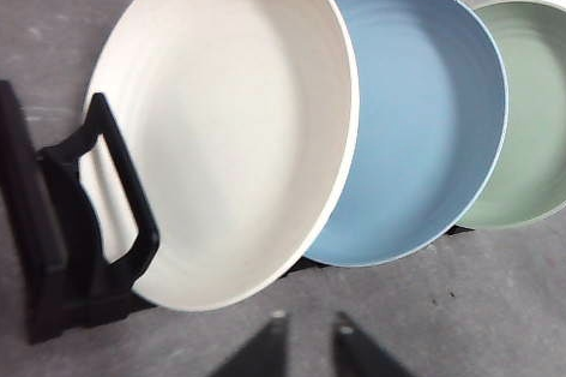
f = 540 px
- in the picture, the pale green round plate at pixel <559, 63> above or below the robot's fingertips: above
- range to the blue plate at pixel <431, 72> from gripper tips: 0.30 m
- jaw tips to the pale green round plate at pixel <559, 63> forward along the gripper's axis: 0.37 m
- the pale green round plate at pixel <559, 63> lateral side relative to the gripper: right
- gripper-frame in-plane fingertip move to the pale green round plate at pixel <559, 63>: 0.21 m to the right, 0.03 m up
